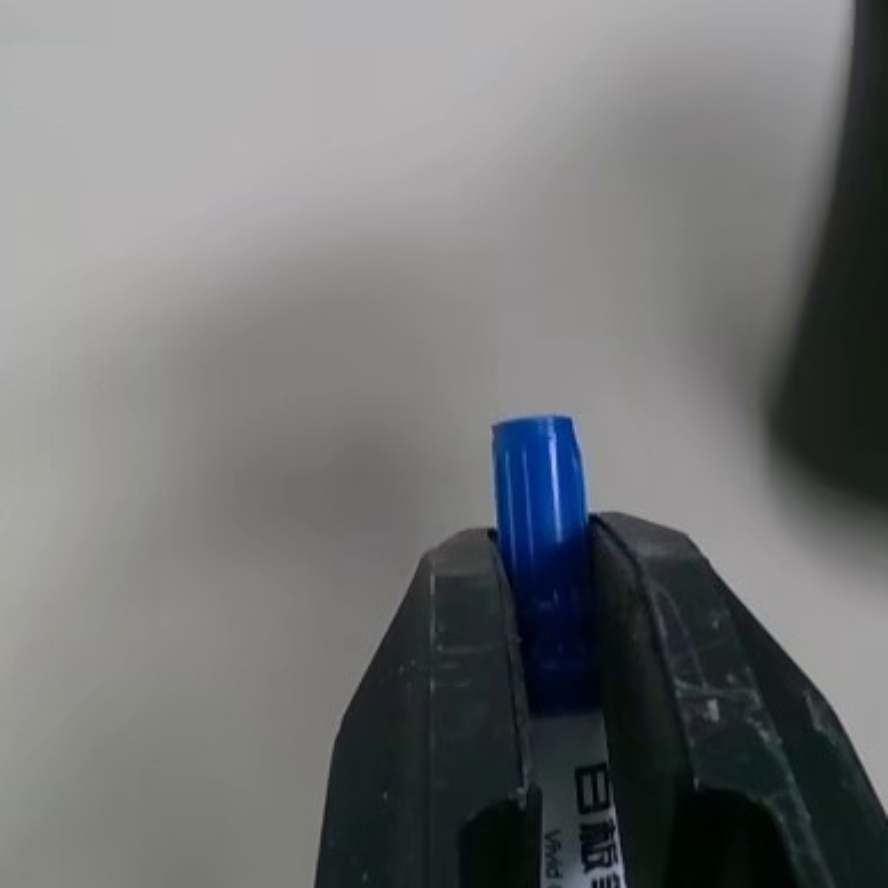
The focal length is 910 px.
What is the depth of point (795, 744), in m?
0.064
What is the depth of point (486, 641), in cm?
7.4
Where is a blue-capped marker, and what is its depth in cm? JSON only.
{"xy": [536, 454], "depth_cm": 9.9}
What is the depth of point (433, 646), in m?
0.074
